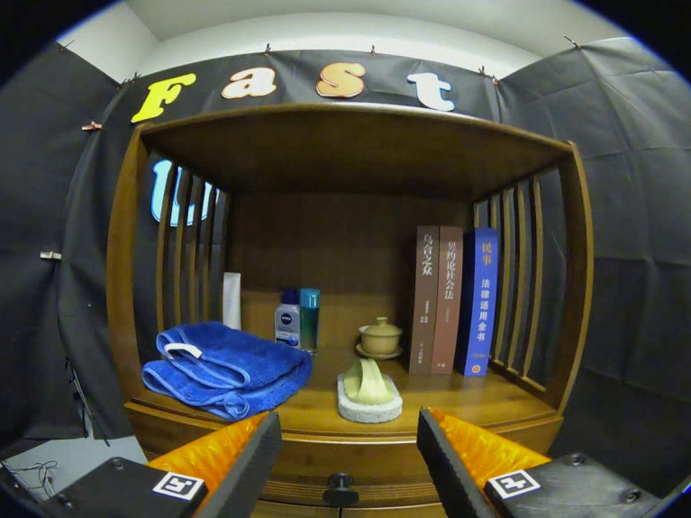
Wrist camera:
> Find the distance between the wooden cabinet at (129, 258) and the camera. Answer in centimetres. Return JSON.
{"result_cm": 27.4}
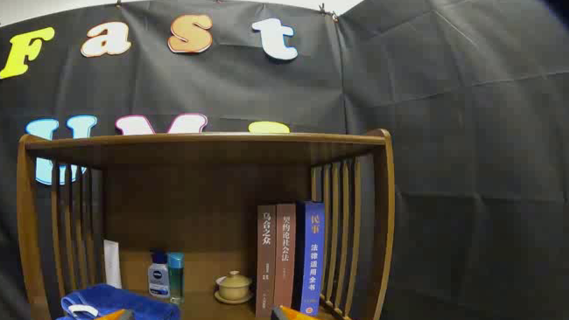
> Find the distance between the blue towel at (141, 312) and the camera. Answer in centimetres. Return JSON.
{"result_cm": 36.0}
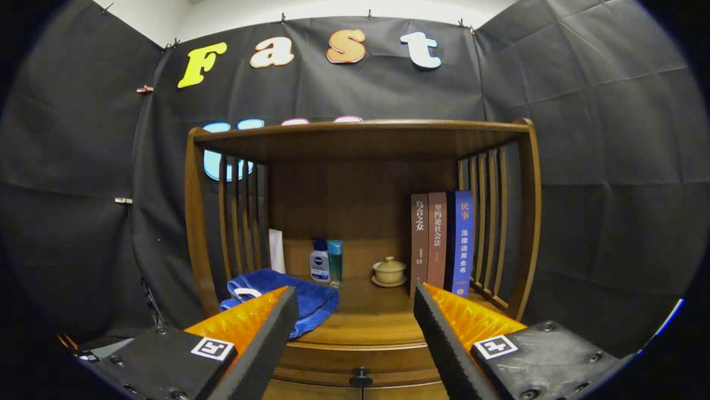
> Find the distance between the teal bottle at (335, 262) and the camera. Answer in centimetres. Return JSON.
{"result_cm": 57.5}
